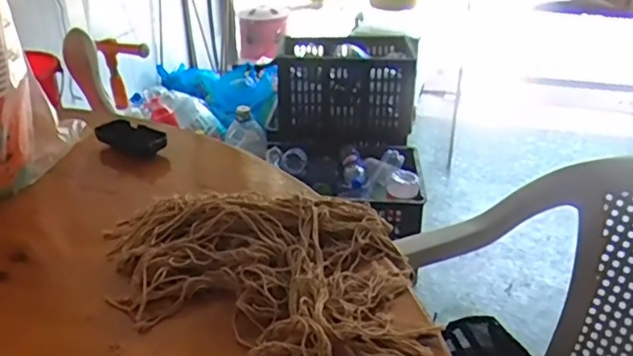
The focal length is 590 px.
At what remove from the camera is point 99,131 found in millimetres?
834

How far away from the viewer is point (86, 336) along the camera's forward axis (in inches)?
20.52

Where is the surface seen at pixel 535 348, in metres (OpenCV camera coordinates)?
(0.573, 0.446, 1.546)

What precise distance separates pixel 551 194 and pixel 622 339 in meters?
0.23

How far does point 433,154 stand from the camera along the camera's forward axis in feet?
8.08

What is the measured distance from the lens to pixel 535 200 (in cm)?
89.9

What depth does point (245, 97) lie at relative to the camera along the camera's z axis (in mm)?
2267

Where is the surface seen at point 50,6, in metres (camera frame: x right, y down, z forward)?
(-0.894, -0.575, 1.983)

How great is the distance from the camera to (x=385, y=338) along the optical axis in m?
0.51

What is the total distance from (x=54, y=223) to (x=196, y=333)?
1.100ft

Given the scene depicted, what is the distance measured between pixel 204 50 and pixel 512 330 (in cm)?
189.9

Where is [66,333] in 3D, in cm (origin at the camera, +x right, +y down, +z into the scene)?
(-22.2, 13.8, 52.5)

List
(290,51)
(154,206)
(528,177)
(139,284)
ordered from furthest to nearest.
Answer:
(528,177) > (290,51) > (154,206) > (139,284)

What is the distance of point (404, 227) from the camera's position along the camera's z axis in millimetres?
1649

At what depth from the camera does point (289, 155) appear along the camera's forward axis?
1.71 m

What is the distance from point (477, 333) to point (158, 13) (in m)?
2.14

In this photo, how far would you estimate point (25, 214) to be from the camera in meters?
0.74

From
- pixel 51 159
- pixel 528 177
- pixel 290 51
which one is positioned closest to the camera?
pixel 51 159

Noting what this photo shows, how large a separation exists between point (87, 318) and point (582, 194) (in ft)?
2.38

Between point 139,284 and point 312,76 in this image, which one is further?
point 312,76

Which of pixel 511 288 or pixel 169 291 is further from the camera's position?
pixel 511 288

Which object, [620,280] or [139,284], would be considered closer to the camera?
[139,284]

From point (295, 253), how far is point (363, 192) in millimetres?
1074
